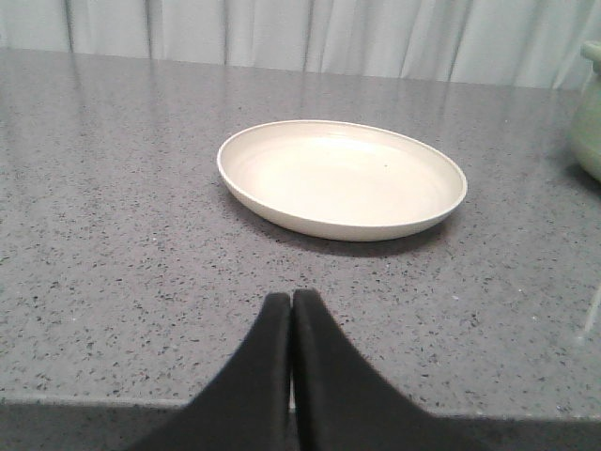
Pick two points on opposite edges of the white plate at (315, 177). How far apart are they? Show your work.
Real span ≈ 18.3 cm
Edges: (218, 165), (464, 196)
Span in pixels = √((464 − 218)² + (196 − 165)²) = 248 px
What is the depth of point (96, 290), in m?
0.261
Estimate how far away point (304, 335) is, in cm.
9.3
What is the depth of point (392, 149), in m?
0.436
